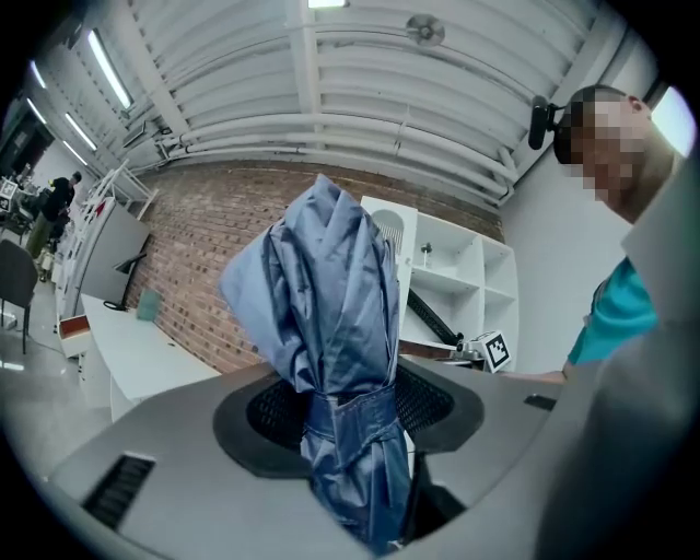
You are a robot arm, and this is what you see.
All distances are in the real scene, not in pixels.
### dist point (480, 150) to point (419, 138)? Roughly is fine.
78 cm.

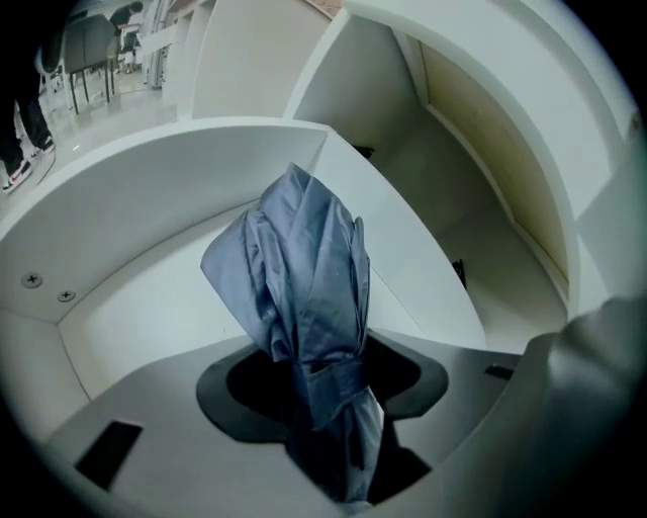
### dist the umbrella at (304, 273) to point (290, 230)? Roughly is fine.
2 cm.

